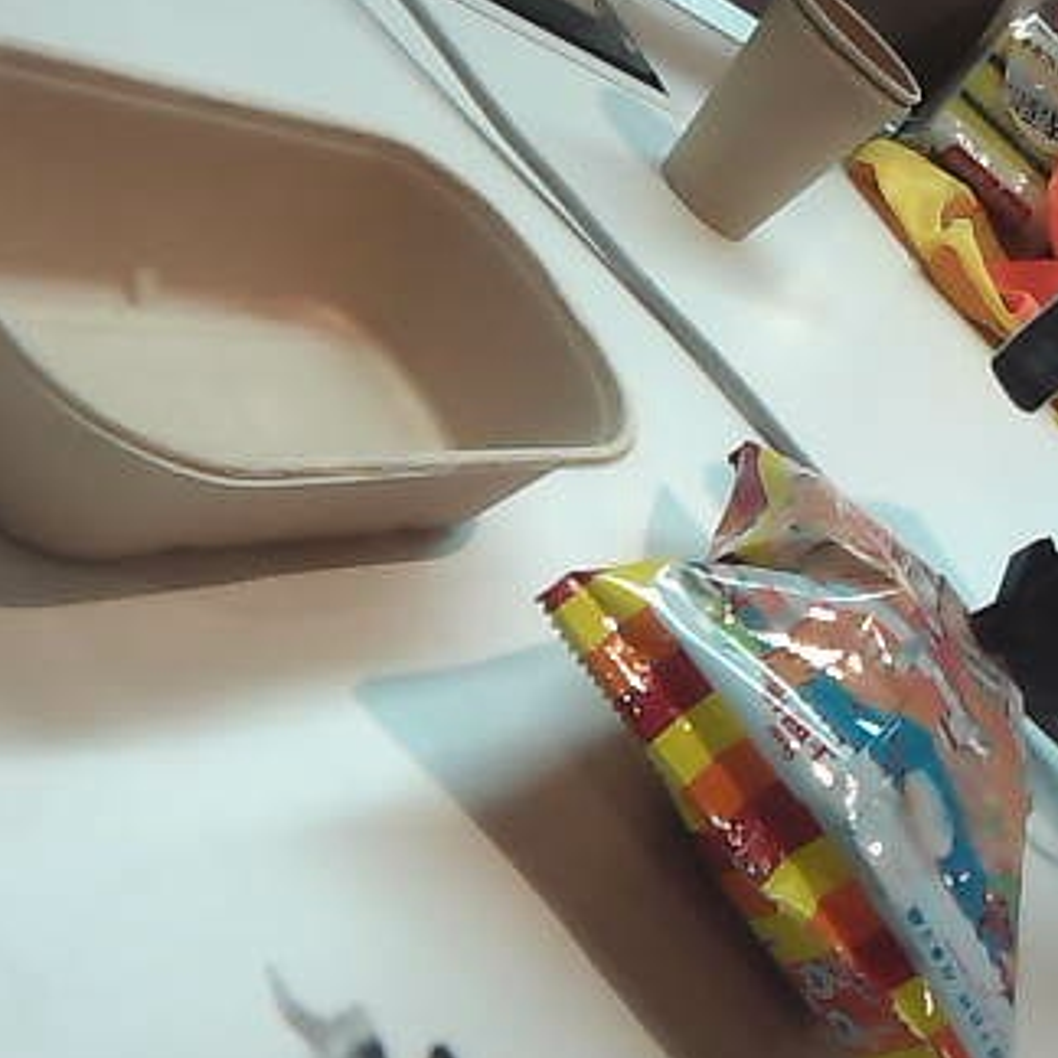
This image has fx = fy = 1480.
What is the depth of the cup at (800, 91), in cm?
67.3
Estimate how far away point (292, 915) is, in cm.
26.6
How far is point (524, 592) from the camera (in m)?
0.382
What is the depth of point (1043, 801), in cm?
50.5
